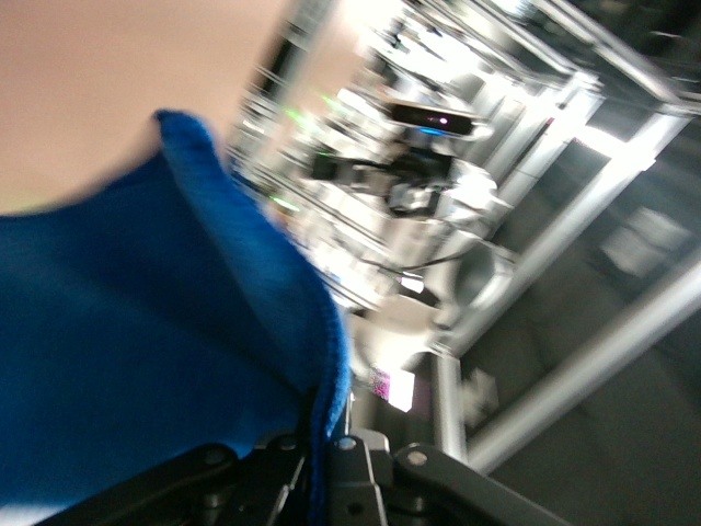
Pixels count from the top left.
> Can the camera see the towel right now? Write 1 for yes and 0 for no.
1
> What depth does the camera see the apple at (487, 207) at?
not found
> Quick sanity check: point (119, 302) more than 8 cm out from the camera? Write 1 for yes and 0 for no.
1
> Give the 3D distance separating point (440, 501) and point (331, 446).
3.5 cm
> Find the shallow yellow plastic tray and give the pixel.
no shallow yellow plastic tray in this image
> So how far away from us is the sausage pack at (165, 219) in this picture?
no sausage pack visible
